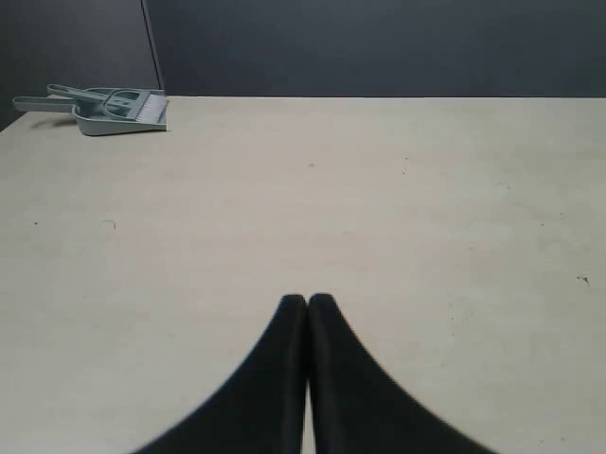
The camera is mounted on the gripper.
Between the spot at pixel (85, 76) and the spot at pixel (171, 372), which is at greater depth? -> the spot at pixel (85, 76)
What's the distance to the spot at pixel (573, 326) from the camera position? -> 32.2 centimeters
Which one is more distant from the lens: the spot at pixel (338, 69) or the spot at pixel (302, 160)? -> the spot at pixel (338, 69)
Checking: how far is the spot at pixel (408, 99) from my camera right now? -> 65.1 centimeters
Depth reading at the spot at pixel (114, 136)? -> 56.9 centimeters
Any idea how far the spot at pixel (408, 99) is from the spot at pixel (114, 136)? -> 39.0 centimeters
